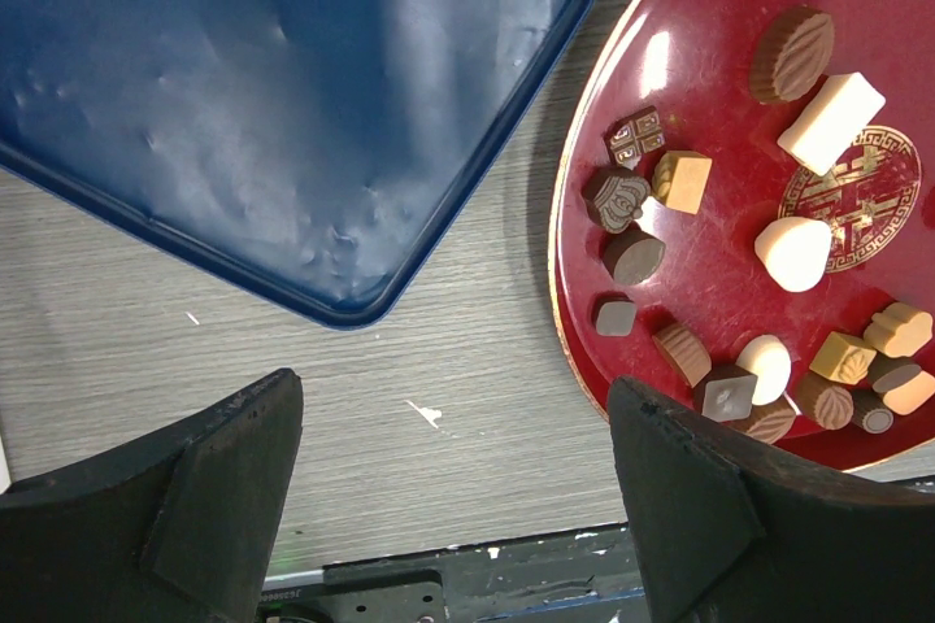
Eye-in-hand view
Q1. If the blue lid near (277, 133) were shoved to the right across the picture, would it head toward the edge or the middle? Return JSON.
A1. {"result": "the middle"}

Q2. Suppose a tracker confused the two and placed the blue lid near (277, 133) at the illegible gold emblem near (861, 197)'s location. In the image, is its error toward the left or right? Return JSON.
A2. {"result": "right"}

